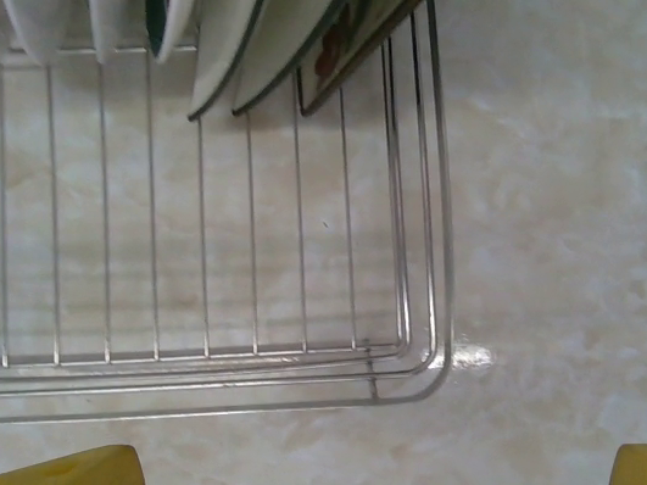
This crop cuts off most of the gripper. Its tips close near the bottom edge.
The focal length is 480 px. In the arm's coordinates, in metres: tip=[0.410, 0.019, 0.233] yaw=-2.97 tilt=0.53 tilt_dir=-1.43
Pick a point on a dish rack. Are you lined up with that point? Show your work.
Dish rack: pixel (221, 265)
Going straight down, the gripper lands at: (368, 370)
Gap right in the picture: about -0.097 m
Gap up in the picture: about 0.070 m
Picture right, in the arm's axes = (cos(yaw), sin(yaw)) = (cos(-2.97), sin(-2.97)) = (-0.985, -0.171)
Picture up, in the arm's axes = (-sin(yaw), cos(yaw)) = (0.171, -0.985)
Move = gap right * picture right + gap up * picture up = -0.097 * (-0.985, -0.171) + 0.070 * (0.171, -0.985) = (0.108, -0.052) m
Target = tip + move = (0.410, 0.019) + (0.108, -0.052) = (0.518, -0.033) m
Distance to move = sqrt(0.108^2 + (-0.052)^2) = 0.120 m
Lined up (within 0.02 m)? 0.120 >= 0.02, so no
